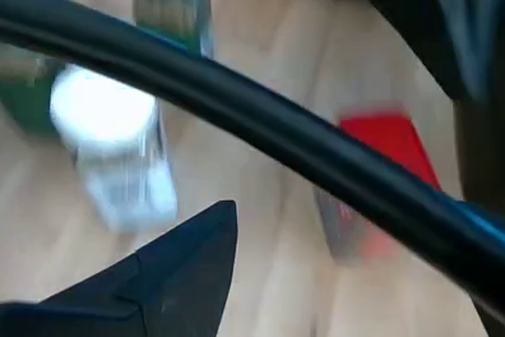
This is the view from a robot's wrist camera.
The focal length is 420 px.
claw tip to the green-capped jar near (174, 3) distance: 20.7 cm.
